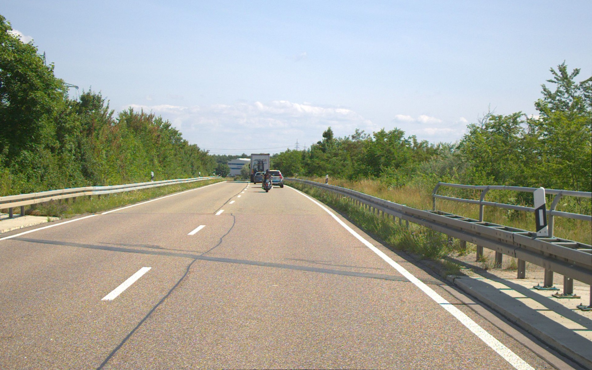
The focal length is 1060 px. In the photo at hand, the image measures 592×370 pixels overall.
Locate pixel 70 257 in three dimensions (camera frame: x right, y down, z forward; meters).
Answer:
(-3.84, 1.31, 18.16)

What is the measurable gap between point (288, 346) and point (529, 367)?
208cm

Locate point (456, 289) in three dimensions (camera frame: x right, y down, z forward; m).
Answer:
(2.11, 1.39, 13.70)

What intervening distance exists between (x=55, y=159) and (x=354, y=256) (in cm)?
3170

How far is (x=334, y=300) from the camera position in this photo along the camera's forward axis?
12427 millimetres

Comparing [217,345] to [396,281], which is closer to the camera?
[217,345]

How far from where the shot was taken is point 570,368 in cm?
822

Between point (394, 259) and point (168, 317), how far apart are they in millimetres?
8186

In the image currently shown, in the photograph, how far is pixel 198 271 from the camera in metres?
15.8

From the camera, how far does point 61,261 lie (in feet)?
56.9

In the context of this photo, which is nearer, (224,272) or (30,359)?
(30,359)

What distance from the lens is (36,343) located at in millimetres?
9166

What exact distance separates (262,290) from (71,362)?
5257 millimetres

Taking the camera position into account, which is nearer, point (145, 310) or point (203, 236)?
point (145, 310)

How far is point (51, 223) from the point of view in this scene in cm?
2829

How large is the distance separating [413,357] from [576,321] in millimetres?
2330

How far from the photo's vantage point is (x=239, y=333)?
9881mm

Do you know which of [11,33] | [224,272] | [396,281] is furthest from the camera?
[11,33]

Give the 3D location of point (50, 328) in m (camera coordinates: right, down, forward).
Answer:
(-2.30, 1.38, 9.97)

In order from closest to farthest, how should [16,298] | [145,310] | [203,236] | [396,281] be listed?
[145,310] < [16,298] < [396,281] < [203,236]

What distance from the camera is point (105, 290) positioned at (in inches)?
523

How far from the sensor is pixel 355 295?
511 inches

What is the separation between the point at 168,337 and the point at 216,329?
0.67m
